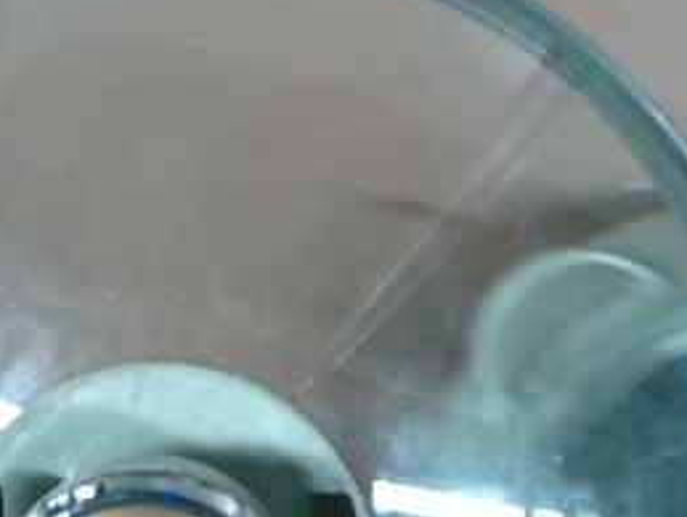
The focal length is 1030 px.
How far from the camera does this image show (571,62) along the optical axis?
0.641 feet

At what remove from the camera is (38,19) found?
22.0cm

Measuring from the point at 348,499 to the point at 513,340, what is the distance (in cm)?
12.9

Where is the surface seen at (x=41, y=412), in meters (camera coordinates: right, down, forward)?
(-0.046, 0.023, 0.153)

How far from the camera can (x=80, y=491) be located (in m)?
0.13

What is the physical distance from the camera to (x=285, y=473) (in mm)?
157

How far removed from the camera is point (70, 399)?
0.504ft

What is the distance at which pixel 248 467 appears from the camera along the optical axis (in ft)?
0.51

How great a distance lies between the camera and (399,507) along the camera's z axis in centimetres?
26.6

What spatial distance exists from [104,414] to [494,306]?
148 millimetres

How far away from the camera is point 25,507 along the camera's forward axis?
153 millimetres

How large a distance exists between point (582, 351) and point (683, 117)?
0.25 m

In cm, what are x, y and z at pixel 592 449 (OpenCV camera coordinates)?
(5.9, 4.5, 25.9)

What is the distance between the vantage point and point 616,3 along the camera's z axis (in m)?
0.47

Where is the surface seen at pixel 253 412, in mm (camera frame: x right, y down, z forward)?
(-14, 23, 157)

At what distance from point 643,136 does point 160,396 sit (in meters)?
0.10
